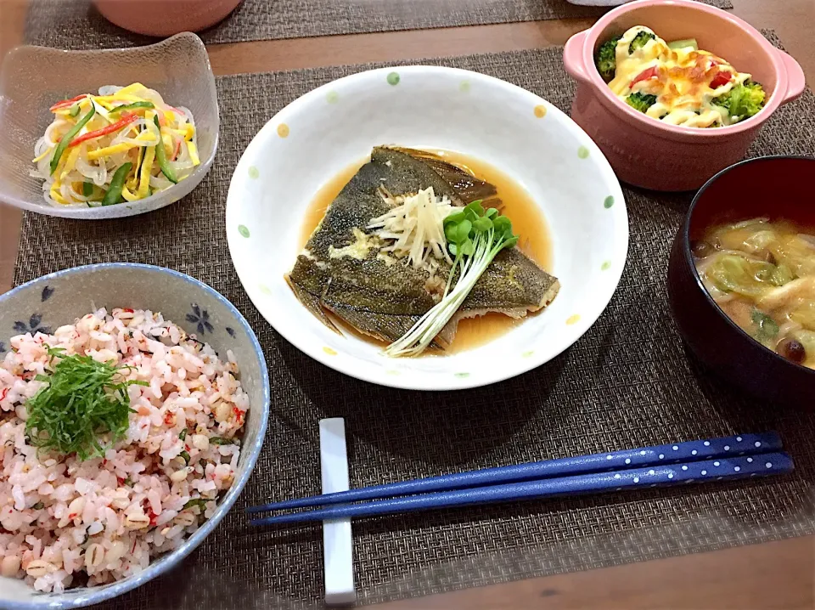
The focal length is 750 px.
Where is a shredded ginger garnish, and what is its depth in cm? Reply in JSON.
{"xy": [415, 227], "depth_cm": 35.5}
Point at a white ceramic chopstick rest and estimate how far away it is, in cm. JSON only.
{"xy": [337, 526], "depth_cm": 29.5}
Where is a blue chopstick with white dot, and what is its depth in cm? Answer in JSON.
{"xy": [555, 487], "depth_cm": 30.0}
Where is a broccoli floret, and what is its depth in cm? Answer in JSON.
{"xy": [742, 100], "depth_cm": 36.2}
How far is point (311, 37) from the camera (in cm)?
45.3
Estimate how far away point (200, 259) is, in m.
0.362
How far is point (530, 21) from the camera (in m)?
0.463
